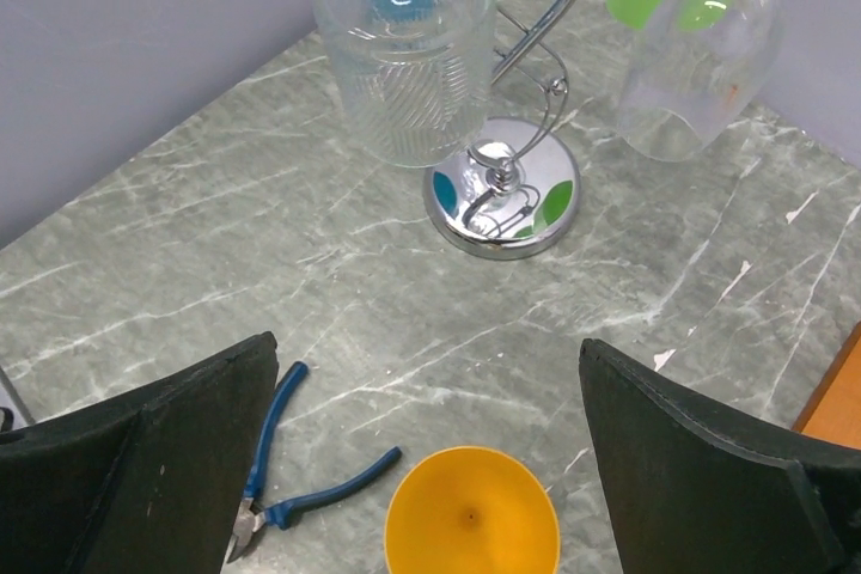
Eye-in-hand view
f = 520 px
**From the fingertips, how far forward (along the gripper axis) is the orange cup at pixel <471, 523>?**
20 millimeters

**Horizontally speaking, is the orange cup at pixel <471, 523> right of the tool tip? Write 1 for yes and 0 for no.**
1

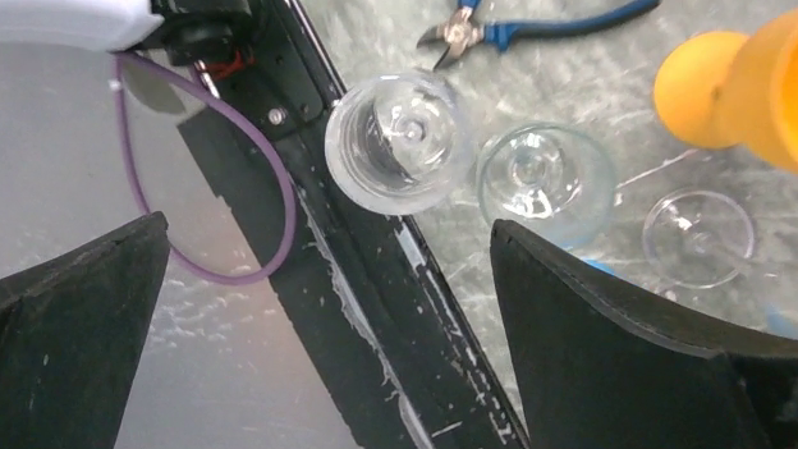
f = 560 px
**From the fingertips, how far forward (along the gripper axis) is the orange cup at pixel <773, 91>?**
74 millimeters

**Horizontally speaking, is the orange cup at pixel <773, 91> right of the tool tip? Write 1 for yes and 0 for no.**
1

